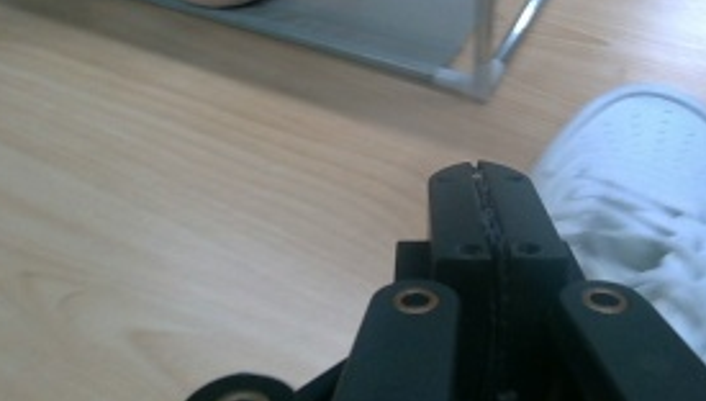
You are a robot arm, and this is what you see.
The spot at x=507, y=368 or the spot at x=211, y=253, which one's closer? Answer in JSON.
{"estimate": "spot at x=507, y=368"}
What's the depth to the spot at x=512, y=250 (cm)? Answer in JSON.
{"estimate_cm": 7.9}
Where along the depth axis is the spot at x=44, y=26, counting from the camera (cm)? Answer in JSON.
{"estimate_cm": 42.7}
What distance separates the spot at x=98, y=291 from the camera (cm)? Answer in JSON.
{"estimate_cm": 28.2}
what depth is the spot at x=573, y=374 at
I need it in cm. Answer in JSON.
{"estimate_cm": 6.4}
